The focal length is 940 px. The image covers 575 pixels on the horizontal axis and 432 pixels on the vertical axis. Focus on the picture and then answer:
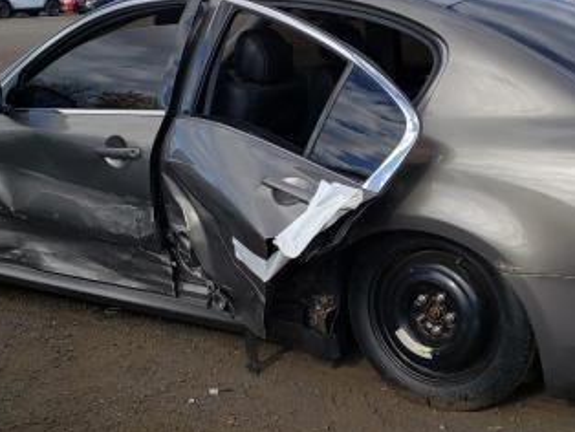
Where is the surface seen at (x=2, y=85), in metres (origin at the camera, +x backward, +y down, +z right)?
(-4.42, -0.60, -1.31)

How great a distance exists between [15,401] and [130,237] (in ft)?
2.59

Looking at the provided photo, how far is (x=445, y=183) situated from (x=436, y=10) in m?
0.72

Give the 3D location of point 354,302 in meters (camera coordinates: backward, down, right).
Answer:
(-3.61, 0.34, 0.26)

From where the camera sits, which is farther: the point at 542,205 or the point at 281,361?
the point at 281,361

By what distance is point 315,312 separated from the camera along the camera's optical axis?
361 centimetres

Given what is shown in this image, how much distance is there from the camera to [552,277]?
9.95 feet

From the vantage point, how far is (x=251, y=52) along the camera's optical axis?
148 inches

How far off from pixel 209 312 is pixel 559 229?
4.97 feet

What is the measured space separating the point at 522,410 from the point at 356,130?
1204 mm

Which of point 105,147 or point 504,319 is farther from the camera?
point 105,147

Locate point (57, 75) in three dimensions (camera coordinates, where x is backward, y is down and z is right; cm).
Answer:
(-430, -63, -103)

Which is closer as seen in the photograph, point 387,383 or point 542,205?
point 542,205

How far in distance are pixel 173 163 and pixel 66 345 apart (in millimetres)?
1098

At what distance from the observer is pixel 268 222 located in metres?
3.41

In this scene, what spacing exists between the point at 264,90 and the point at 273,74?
0.08 metres

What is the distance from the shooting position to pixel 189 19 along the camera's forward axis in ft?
12.8

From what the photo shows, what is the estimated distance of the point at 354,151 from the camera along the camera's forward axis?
3.35 metres

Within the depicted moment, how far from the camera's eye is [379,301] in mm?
3547

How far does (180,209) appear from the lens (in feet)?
12.3

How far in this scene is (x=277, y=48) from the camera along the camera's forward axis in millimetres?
3752
